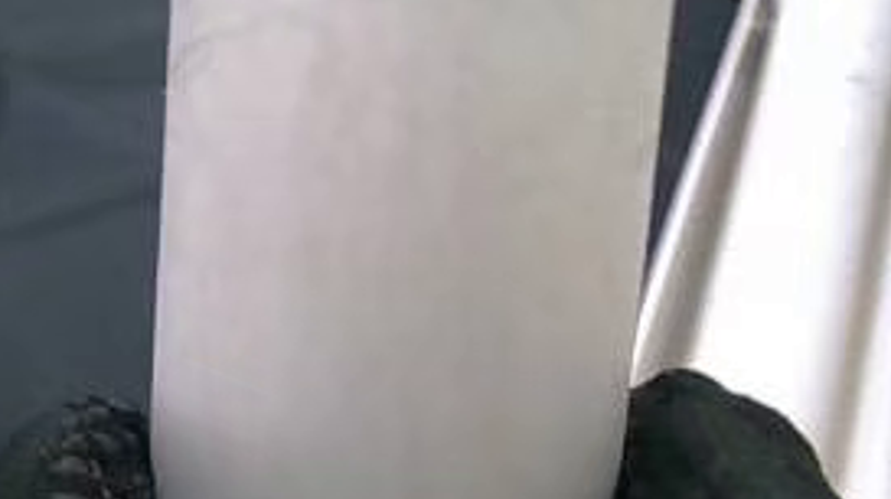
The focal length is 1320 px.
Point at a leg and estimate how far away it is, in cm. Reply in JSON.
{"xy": [419, 115], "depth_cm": 7.5}
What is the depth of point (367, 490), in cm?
8.1
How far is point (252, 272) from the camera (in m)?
0.081
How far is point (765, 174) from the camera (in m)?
0.358
